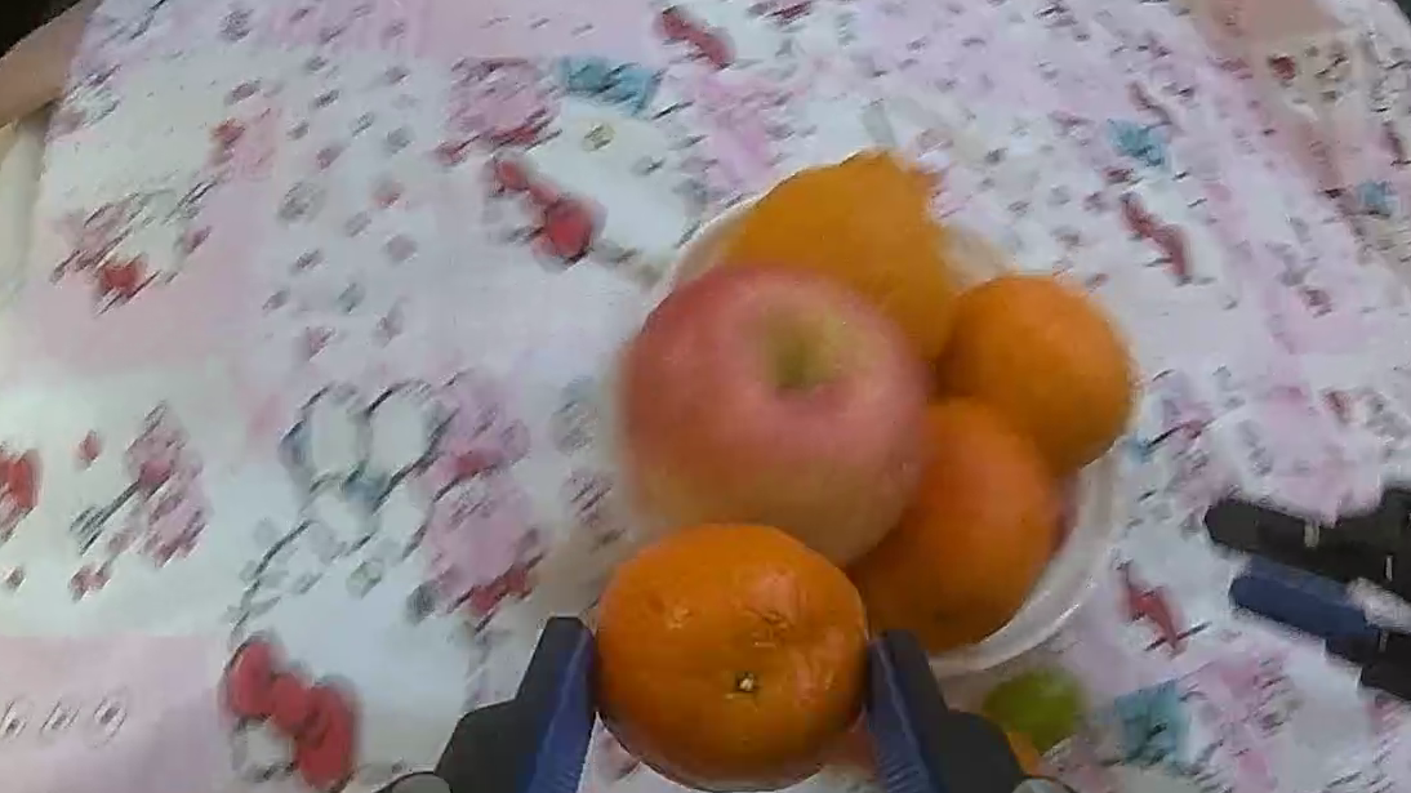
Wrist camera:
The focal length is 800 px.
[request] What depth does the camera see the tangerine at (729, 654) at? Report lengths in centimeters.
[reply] About 10.8cm.
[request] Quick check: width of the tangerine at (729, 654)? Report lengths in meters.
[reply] About 0.040m.
